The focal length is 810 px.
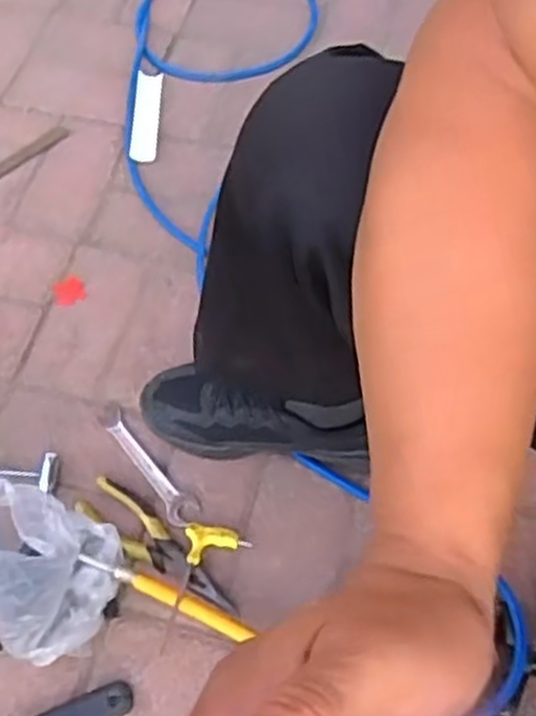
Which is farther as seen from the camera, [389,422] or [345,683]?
[389,422]

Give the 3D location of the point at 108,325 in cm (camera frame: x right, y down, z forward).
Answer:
(-19.0, -3.9, 95.7)

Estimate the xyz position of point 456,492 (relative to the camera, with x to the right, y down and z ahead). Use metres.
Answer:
(0.067, 0.048, 0.297)

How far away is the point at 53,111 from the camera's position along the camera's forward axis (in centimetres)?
110.4

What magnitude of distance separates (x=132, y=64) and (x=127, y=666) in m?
0.81

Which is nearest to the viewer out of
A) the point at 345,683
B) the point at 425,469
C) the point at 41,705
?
the point at 345,683

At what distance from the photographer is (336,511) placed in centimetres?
83.5

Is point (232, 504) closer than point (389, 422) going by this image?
No

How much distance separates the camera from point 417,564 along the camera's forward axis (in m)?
0.29

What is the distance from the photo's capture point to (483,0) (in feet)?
1.06

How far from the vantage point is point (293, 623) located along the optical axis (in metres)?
0.27

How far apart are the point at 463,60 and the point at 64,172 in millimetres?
816

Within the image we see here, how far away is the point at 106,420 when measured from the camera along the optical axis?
0.88m

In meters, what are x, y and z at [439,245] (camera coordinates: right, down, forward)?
(0.066, -0.044, 0.320)

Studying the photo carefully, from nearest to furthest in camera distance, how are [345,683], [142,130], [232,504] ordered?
1. [345,683]
2. [232,504]
3. [142,130]

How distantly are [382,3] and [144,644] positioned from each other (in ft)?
3.10

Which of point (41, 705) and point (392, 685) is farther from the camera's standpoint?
point (41, 705)

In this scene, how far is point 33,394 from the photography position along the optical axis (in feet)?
2.96

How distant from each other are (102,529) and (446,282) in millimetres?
570

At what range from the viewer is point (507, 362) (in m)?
0.32

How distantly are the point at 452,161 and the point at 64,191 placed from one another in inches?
31.91

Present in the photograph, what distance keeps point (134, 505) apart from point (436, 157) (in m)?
0.59

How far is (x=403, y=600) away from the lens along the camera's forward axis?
0.27 metres
